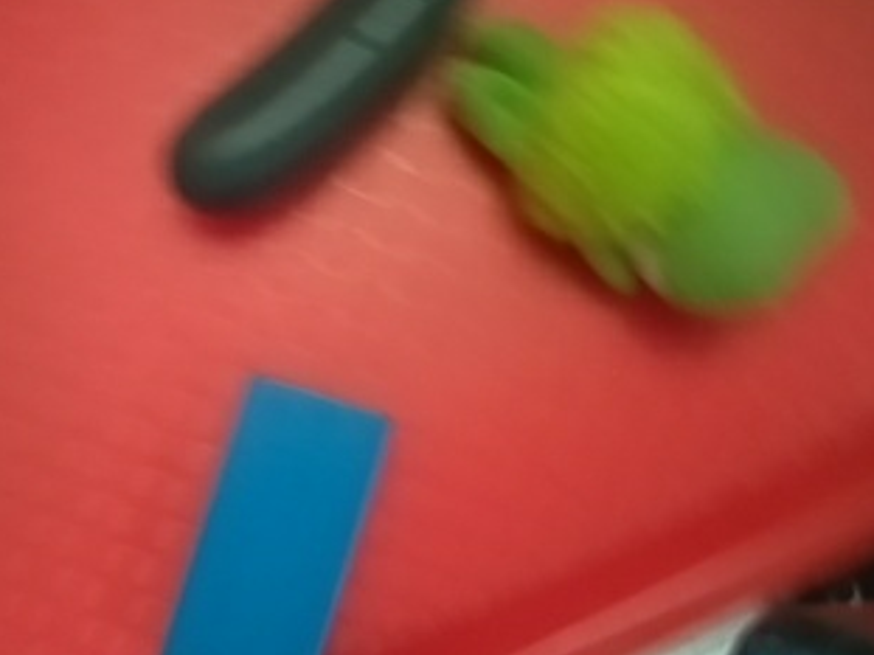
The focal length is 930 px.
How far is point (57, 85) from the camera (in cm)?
19.8
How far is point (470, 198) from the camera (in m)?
0.20
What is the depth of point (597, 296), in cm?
20.2
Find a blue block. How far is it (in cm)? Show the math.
Pixel: (304, 459)
Opposite edges: (204, 526), (346, 572)
Apparent size = √((346 − 204)² + (572 − 526)²) = 149 px
Real size ≈ 3.0 cm
Depth = focal length × real size ÷ apparent size = 930 × 3.0 ÷ 149 = 18.7 cm
